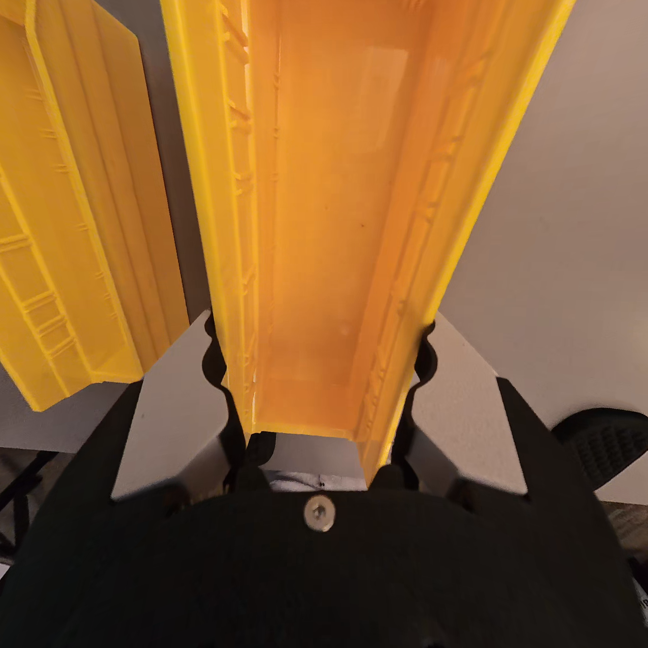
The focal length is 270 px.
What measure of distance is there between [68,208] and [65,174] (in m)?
0.03

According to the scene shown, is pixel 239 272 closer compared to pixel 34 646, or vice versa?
pixel 34 646

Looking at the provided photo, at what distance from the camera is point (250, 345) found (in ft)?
0.59

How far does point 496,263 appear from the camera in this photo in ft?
0.85

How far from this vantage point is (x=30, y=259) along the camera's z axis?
207 millimetres

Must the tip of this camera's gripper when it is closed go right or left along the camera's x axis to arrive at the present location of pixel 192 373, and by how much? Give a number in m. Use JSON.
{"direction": "left", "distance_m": 0.040}

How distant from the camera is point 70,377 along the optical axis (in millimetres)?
253

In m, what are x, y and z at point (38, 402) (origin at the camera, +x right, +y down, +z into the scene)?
(-0.241, 0.066, 0.230)

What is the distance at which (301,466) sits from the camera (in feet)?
1.45

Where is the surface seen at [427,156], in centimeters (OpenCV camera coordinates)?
(5.2, -8.5, 13.8)

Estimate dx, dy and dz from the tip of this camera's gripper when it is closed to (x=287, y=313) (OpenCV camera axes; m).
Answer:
(-0.032, 0.004, 0.096)

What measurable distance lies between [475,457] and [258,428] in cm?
19.7

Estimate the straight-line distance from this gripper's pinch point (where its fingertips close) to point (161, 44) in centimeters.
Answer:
21.2

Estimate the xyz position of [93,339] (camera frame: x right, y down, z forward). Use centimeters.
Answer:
(-22.7, 1.5, 26.8)

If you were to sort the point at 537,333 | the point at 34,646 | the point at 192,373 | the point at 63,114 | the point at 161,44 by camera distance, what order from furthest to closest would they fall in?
the point at 537,333, the point at 161,44, the point at 63,114, the point at 192,373, the point at 34,646

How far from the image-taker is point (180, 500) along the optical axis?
6.0cm

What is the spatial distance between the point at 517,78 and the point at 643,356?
397 millimetres

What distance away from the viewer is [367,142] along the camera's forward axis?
182mm

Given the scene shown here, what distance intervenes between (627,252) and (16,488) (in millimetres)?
1106

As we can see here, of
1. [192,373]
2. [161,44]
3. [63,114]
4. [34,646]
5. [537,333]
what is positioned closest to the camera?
[34,646]

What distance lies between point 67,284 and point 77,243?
0.04 m

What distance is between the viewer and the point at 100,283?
26.8 cm

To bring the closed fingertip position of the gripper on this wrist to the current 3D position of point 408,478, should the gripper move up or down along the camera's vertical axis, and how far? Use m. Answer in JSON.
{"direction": "down", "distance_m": 0.088}

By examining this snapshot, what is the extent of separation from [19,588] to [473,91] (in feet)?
0.59

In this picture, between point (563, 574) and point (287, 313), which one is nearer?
point (563, 574)

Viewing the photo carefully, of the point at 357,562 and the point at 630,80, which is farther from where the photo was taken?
the point at 630,80

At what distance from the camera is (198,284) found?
0.912ft
